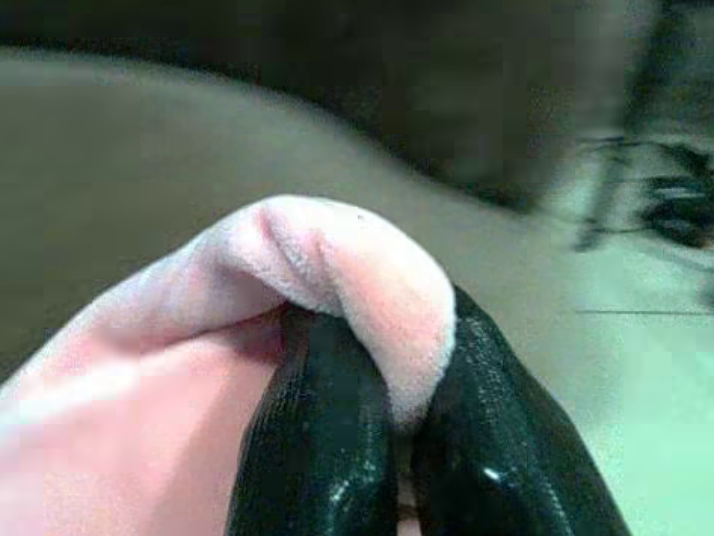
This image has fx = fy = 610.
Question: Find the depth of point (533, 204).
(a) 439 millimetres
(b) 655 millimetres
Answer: a

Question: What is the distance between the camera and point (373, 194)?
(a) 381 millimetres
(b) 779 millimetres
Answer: a

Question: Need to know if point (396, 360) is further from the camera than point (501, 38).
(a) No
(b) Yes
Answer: a

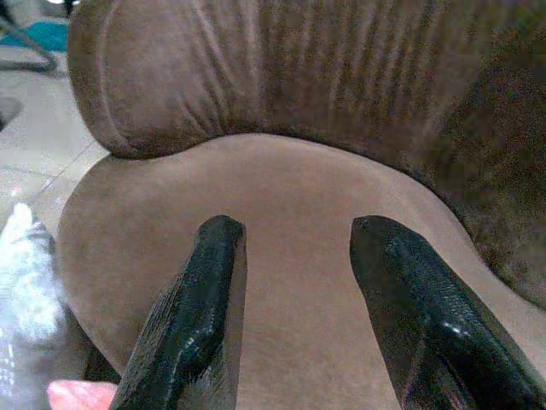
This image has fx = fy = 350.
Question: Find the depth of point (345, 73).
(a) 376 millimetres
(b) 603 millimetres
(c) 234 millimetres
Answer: b

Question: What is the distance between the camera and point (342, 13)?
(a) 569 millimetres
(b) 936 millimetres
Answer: a

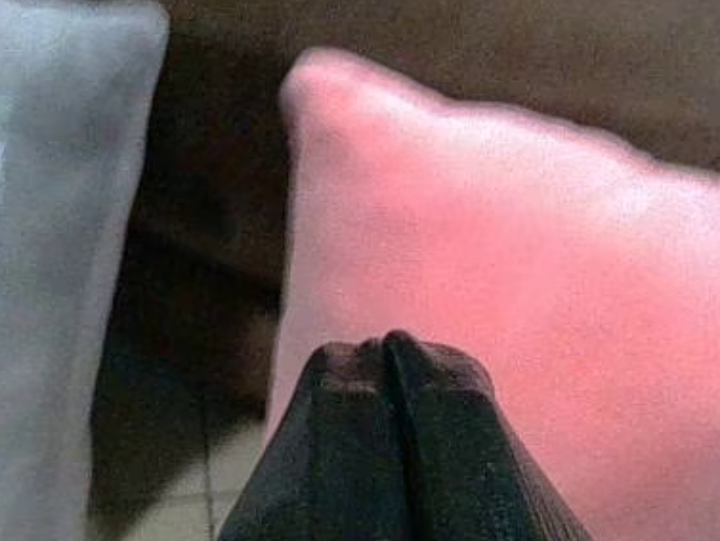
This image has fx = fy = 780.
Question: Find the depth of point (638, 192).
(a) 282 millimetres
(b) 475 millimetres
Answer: a

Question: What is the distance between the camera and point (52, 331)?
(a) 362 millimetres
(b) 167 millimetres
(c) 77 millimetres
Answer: a

